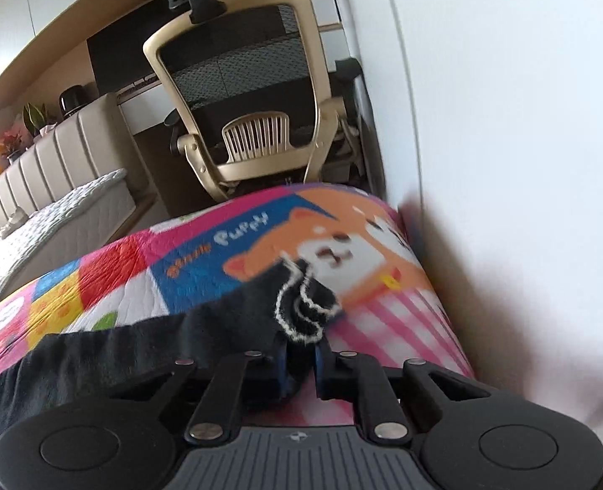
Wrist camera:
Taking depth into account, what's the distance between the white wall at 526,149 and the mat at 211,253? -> 27.1 centimetres
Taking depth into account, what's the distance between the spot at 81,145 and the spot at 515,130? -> 142.5 centimetres
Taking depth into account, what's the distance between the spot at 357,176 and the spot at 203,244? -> 74.0 centimetres
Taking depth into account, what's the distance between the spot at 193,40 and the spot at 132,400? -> 82.7 centimetres
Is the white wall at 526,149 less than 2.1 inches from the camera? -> No
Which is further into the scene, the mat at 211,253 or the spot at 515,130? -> The mat at 211,253
